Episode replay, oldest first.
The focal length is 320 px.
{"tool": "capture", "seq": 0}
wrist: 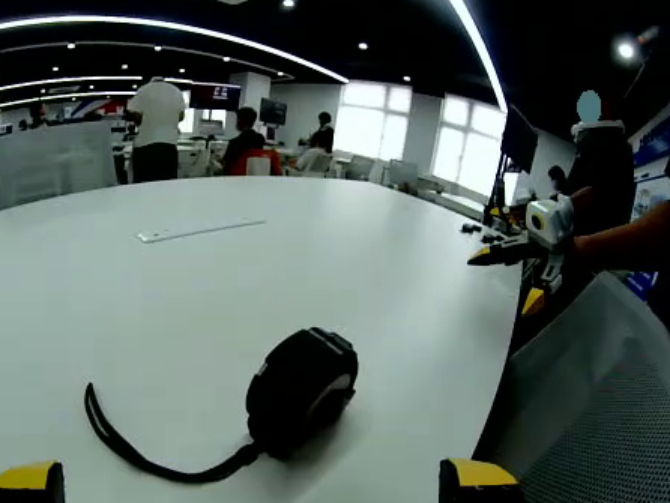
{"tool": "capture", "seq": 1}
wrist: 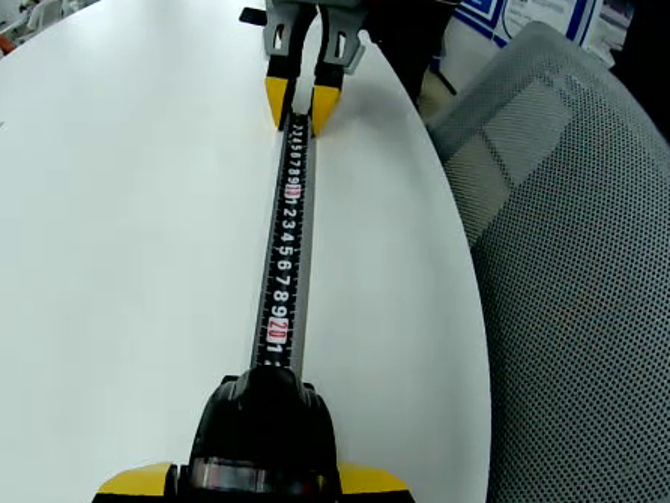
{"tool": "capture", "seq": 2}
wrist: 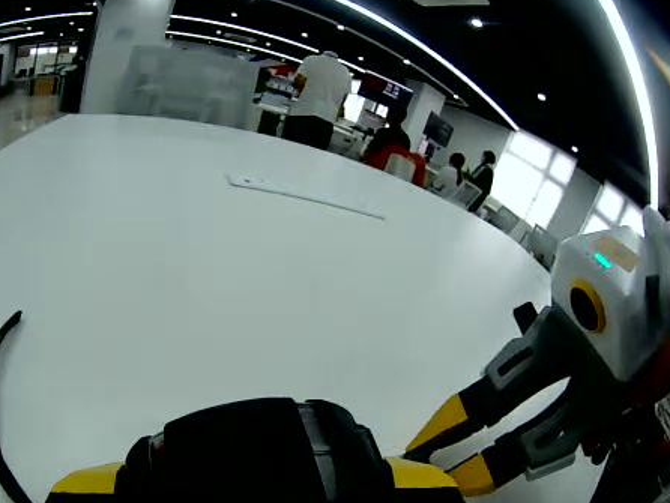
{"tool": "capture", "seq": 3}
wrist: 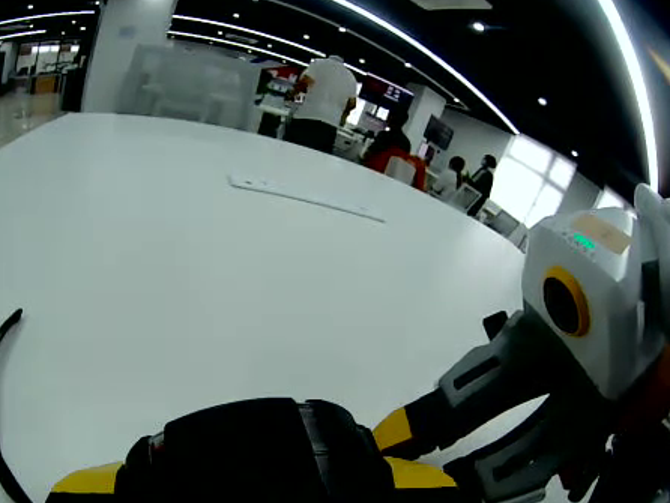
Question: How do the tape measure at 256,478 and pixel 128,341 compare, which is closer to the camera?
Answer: The tape measure at 256,478.

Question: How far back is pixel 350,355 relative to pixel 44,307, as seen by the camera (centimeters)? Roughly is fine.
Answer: Roughly 9 centimeters.

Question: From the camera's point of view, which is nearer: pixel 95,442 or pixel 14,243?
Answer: Pixel 95,442.

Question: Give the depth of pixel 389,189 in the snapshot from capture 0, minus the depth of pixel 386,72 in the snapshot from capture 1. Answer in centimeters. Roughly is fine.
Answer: 147 centimeters.

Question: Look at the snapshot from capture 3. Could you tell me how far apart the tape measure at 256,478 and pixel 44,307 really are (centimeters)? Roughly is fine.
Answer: Roughly 19 centimeters.

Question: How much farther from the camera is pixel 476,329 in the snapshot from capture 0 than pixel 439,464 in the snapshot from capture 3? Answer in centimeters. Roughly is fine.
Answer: 30 centimeters.

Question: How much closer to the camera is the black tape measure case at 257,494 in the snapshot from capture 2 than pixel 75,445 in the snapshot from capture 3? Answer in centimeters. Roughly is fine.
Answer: 3 centimeters.

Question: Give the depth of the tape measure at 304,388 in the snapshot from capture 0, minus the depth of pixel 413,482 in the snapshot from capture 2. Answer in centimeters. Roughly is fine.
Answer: 11 centimeters.

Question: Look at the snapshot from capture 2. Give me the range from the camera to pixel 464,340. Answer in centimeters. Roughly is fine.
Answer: Roughly 34 centimeters.

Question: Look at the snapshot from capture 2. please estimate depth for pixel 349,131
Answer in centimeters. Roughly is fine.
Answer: Roughly 407 centimeters.

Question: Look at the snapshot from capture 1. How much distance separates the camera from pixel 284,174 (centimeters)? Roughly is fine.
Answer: Roughly 24 centimeters.

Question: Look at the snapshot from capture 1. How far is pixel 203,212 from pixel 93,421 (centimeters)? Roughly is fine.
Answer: Roughly 16 centimeters.

